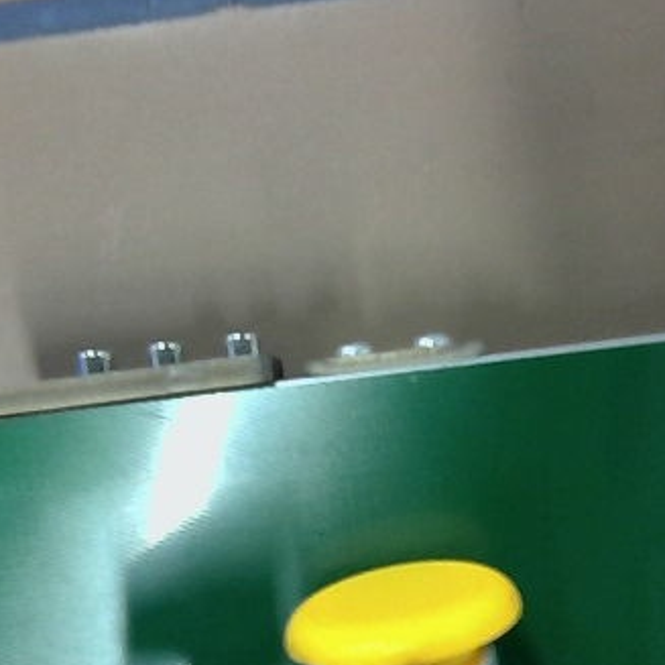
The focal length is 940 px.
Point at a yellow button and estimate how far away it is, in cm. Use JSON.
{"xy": [409, 615], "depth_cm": 16.3}
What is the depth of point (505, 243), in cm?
23.6
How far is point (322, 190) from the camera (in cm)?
23.7
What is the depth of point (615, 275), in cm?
23.5
